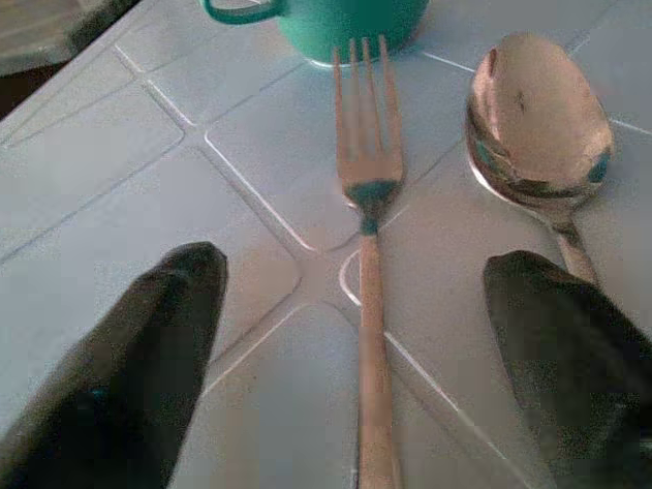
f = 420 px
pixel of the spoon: (537,120)
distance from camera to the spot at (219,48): 25 centimeters
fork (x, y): (366,203)
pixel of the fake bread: Can't see any fake bread
